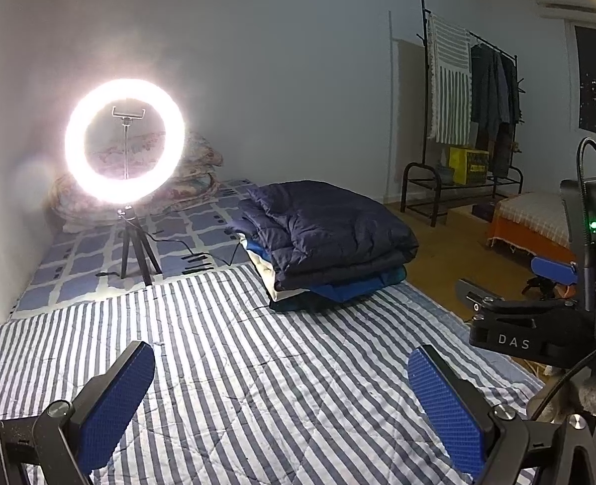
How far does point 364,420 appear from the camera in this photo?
0.369 m

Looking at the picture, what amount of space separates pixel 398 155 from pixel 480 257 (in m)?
0.919

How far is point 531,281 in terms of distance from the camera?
4.275 ft

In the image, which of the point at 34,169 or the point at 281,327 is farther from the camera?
the point at 34,169

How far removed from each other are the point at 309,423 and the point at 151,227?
3.036ft

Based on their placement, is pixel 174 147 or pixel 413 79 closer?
pixel 174 147

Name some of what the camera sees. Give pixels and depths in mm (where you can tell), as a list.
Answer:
- striped quilt [257, 392]: 408 mm
- glowing ring light [124, 141]
- folded navy padded jacket [327, 232]: 548 mm
- blue-and-white checked mat [164, 252]: 849 mm

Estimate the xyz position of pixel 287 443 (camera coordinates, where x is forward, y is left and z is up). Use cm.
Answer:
(32.5, 0.9, -25.1)

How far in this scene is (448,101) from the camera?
5.675 ft

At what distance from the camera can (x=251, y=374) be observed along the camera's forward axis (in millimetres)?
441

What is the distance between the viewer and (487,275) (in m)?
1.477

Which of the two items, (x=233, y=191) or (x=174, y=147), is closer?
(x=174, y=147)

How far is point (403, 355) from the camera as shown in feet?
1.584

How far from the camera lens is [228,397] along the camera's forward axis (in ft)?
1.294

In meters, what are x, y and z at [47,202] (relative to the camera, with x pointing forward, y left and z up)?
(0.933, 1.016, 0.182)

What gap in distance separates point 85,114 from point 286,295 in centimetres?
51.5

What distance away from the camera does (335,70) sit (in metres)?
1.655

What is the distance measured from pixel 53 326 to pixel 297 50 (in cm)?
173.1
